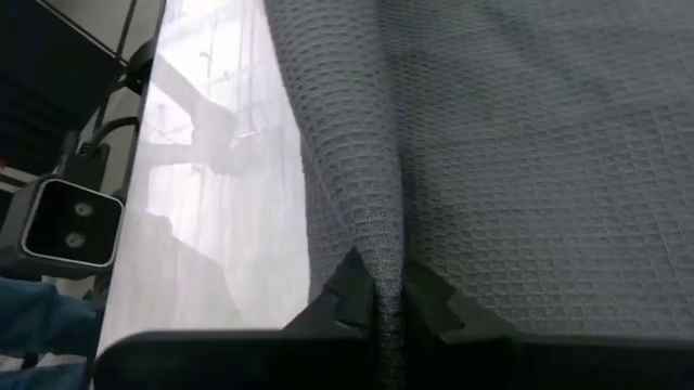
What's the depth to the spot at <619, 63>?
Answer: 124 mm
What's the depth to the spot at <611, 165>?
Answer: 114 mm
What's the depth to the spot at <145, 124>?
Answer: 236 mm
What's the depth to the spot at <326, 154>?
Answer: 106 mm
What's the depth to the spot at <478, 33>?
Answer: 146 mm
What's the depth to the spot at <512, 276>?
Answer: 110 mm
